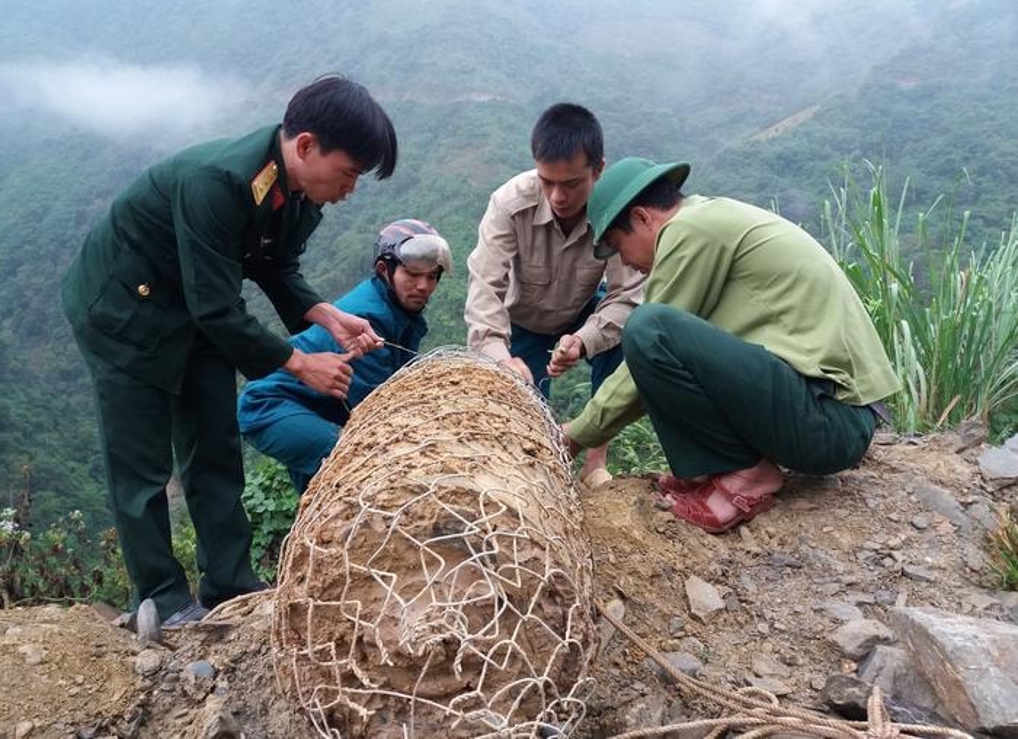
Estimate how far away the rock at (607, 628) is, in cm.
198.7
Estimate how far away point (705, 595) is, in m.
2.16
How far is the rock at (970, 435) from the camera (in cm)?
288.7
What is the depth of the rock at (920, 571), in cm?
222.7
